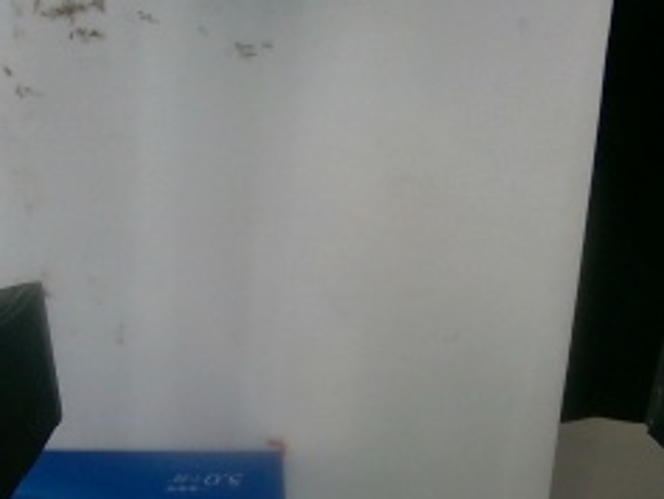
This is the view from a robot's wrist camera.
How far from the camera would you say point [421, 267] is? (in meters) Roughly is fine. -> Close to 0.29 m.
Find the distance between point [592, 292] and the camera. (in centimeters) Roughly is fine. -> I'd estimate 43 cm.
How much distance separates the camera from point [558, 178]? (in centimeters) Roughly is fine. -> 29 cm from the camera.
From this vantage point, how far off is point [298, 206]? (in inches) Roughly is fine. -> Estimated at 11 in.
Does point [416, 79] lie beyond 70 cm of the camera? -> no
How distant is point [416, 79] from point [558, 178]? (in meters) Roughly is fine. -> roughly 0.08 m
